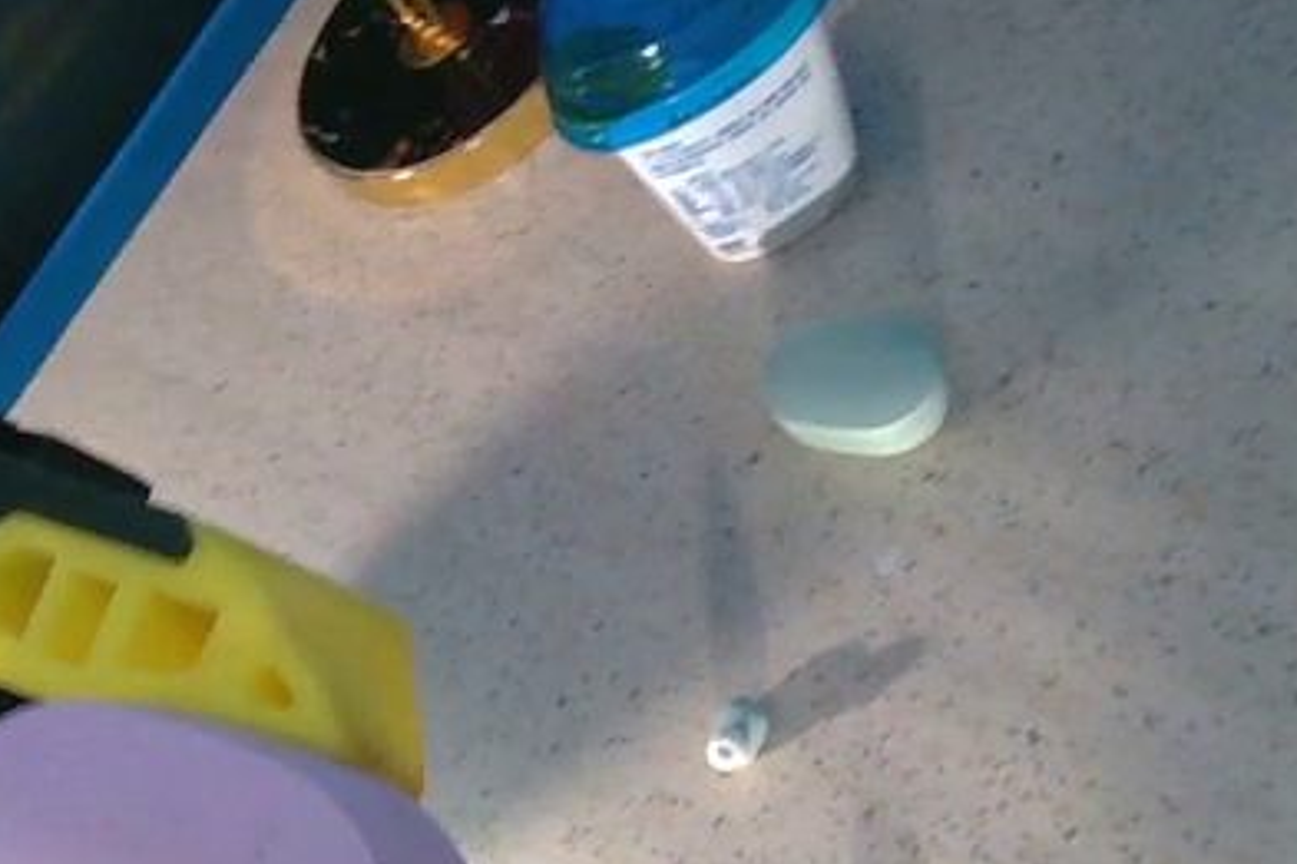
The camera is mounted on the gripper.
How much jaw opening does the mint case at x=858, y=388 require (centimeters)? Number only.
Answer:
5.9
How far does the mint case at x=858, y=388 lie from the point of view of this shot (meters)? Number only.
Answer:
0.405
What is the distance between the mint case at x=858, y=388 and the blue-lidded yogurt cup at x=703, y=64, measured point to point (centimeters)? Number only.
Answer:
10.7
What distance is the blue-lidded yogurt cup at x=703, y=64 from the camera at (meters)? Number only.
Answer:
0.380
